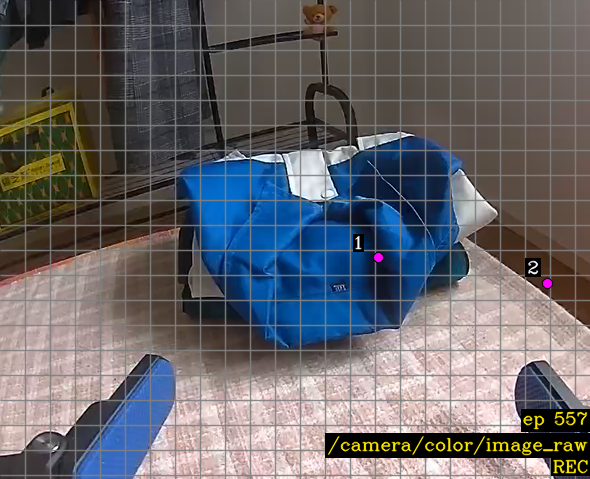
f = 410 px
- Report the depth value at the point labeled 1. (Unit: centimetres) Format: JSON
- {"answer_cm": 38.9}
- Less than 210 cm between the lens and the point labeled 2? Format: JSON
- {"answer": true}
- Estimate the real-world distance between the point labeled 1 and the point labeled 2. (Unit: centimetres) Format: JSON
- {"answer_cm": 77.2}
